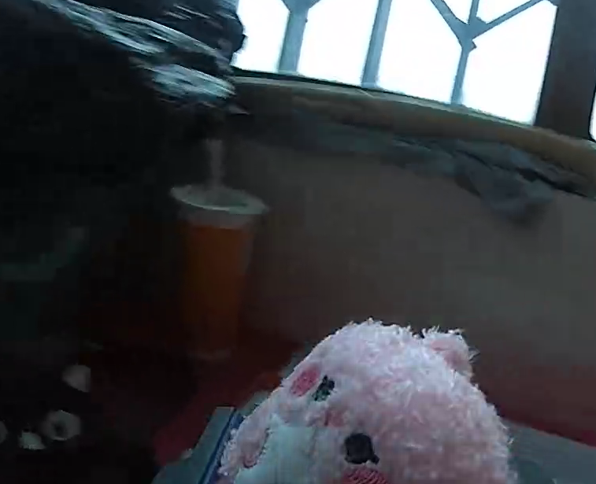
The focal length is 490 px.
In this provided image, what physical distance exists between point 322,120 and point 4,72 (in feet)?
1.129

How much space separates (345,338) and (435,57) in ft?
2.131

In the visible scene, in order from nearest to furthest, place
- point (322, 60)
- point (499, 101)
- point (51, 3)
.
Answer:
point (51, 3)
point (499, 101)
point (322, 60)

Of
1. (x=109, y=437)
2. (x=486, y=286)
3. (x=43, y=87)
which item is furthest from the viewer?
(x=486, y=286)

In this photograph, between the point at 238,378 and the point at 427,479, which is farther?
the point at 238,378

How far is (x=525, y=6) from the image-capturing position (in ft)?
1.923

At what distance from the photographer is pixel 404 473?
71 millimetres

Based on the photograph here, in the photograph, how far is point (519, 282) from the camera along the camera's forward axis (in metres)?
0.454

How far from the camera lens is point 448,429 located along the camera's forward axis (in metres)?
0.075

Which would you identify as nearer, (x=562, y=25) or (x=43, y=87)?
(x=43, y=87)

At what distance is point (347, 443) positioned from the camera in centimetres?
7.7

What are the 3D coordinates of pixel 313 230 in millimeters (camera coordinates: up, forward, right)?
(13, 518, 17)

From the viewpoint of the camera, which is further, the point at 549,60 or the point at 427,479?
the point at 549,60

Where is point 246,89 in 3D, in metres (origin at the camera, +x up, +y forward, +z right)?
(0.171, 0.525, -0.060)

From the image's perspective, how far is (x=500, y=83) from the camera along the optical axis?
0.623 m

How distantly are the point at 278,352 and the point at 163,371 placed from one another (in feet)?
0.440

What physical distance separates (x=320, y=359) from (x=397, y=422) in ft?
0.078

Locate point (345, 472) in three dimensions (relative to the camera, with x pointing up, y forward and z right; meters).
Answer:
(-0.039, 0.075, 0.007)

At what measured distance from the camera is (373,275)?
50.6cm

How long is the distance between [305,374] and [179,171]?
16.16 inches

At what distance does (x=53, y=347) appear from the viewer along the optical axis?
0.273 m

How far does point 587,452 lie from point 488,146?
317 mm

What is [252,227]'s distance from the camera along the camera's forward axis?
45.8 centimetres
